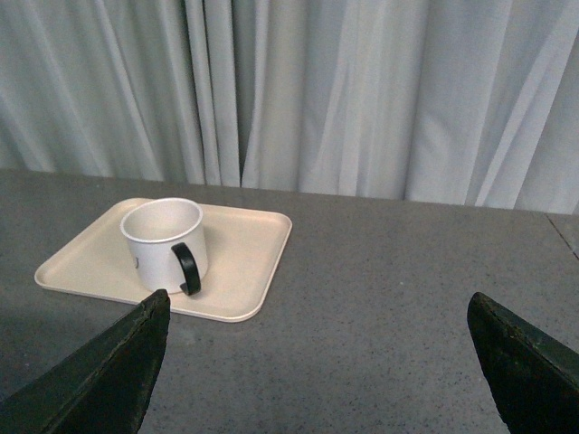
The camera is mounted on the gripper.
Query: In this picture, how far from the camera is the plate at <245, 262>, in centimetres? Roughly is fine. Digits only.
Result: 49
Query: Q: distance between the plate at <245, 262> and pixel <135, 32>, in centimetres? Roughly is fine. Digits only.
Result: 42
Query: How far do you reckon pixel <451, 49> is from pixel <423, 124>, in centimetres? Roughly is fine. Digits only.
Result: 11
